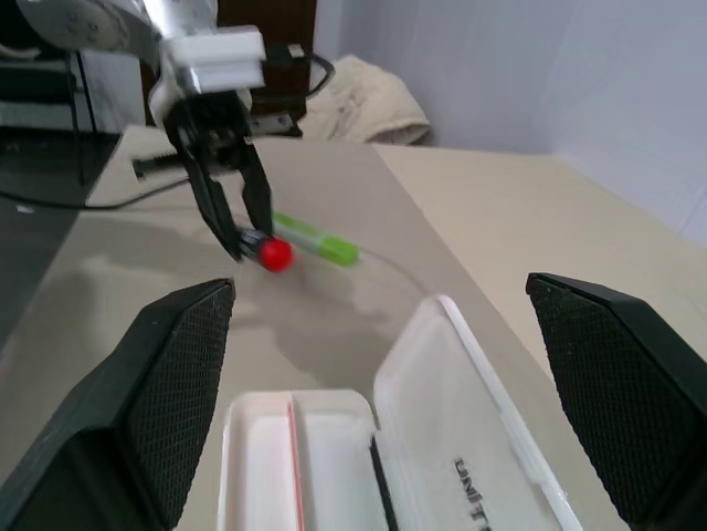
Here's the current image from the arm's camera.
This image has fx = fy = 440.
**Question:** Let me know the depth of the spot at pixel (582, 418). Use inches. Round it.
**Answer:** Approximately 3 inches.

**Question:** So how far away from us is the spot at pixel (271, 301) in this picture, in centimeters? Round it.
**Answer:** Approximately 39 centimeters.

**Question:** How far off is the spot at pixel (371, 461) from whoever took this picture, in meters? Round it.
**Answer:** Approximately 0.27 meters.

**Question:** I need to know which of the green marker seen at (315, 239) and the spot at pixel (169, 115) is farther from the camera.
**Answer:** The green marker seen at (315, 239).

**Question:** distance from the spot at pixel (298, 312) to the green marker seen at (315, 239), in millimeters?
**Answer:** Approximately 109 millimeters.

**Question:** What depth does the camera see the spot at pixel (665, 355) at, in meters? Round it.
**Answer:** Approximately 0.06 meters.

